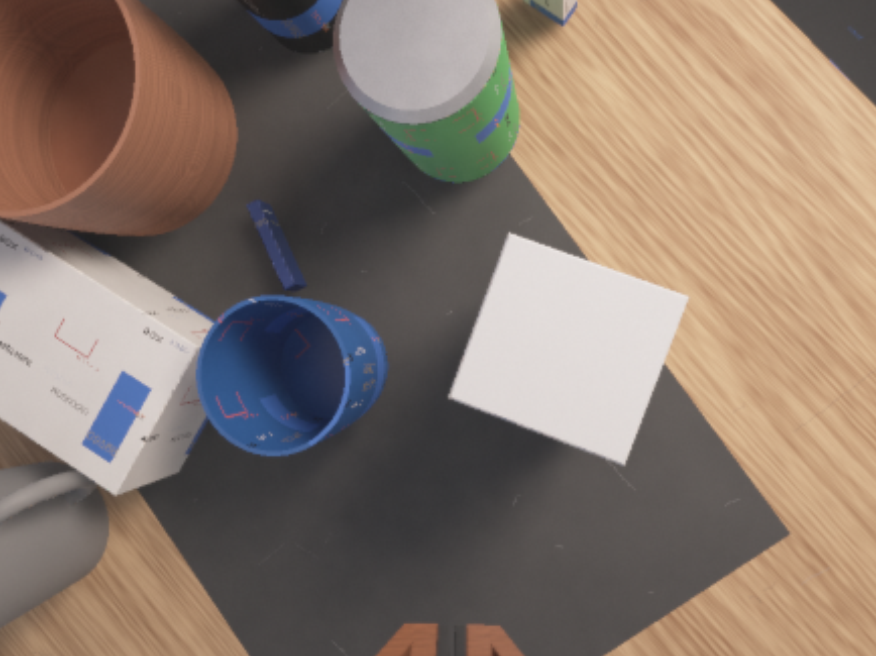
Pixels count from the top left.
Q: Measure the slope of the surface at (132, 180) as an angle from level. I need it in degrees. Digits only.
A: 89
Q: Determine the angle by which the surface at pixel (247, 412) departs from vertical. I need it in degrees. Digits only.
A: 1
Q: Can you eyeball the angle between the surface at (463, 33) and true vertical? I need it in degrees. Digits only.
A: 90
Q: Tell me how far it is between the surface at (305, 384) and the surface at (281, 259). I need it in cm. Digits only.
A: 7.0
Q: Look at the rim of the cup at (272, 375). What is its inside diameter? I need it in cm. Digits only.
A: 6.7
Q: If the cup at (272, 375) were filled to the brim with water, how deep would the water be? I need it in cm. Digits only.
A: 8.3
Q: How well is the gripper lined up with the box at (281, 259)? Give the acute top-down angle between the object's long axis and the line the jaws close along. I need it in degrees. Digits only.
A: 63
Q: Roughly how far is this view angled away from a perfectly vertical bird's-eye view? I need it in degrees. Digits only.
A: 10
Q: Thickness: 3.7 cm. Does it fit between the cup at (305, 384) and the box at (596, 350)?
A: Yes
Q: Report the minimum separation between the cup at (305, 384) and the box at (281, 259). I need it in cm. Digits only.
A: 1.3
